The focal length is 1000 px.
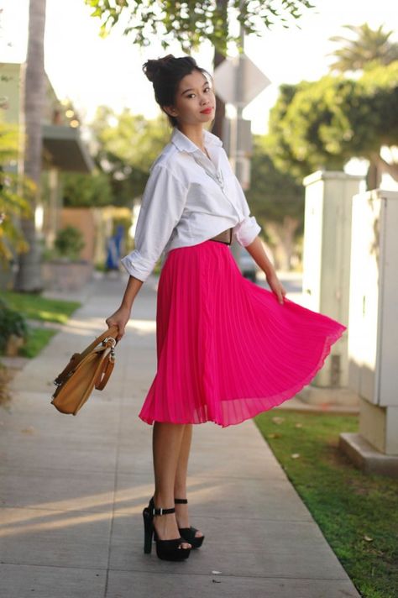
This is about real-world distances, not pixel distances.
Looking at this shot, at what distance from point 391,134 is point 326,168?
3.97 metres

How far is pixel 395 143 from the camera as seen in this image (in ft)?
138

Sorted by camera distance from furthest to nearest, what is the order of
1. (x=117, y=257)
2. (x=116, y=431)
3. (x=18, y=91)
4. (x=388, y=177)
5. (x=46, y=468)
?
(x=388, y=177) → (x=117, y=257) → (x=18, y=91) → (x=116, y=431) → (x=46, y=468)

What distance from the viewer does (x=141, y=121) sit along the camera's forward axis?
54.2 meters

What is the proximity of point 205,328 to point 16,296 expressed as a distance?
14054mm

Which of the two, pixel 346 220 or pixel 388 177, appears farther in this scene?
pixel 388 177

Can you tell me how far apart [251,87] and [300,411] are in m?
3.96

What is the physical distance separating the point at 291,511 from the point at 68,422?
2.49 m

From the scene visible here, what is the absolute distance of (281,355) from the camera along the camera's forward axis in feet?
13.3

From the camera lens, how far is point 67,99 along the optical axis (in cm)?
2452

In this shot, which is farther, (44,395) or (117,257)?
(117,257)

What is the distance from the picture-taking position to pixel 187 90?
3.99m

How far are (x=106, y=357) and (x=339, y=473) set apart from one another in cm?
252

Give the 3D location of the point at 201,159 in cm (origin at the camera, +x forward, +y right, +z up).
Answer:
(397, 1, 56)

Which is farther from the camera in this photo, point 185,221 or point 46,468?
point 46,468

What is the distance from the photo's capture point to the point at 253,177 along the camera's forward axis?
65438mm

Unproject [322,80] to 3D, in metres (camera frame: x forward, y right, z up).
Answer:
(41.38, 5.13, 9.06)

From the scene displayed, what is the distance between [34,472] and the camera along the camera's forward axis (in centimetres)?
542

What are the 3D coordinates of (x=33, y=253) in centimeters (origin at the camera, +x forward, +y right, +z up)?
(1822, -302, 83)

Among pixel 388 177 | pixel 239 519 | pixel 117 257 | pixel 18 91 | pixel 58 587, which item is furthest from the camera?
pixel 388 177

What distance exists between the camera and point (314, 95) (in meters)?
40.4

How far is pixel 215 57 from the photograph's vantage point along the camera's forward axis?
10.9m

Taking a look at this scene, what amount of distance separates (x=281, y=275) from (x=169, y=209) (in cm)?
3993
